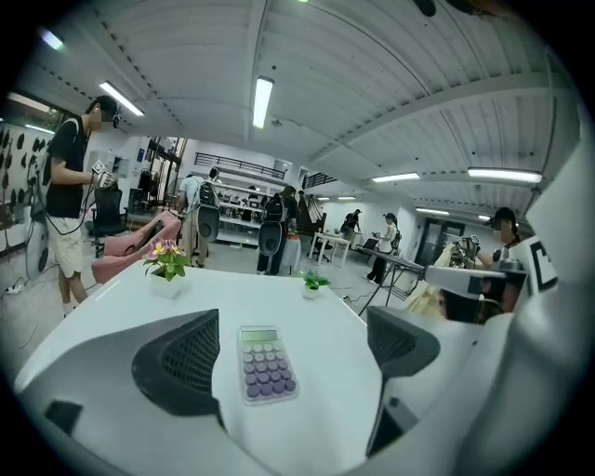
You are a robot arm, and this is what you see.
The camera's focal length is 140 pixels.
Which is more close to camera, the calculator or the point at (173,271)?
calculator
